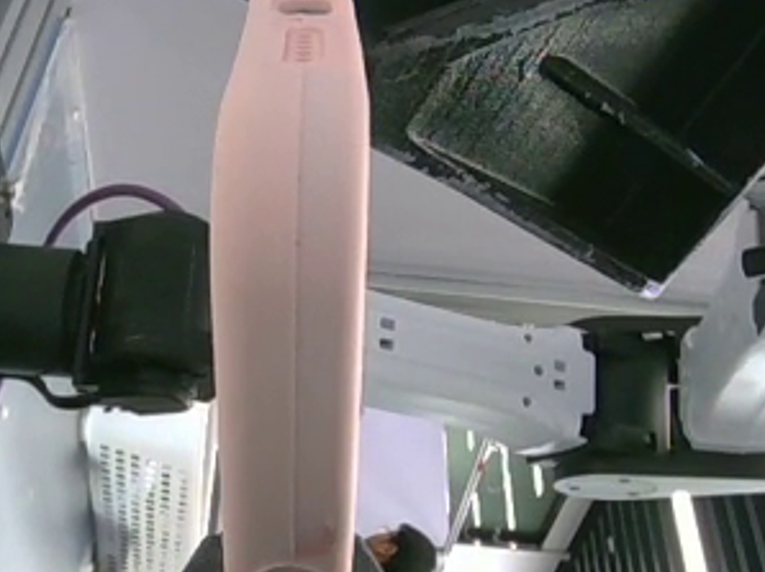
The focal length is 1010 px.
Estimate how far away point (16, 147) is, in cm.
57.5
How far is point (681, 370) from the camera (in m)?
0.500
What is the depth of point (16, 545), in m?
0.665
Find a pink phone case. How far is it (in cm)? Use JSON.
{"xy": [288, 162], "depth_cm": 7.9}
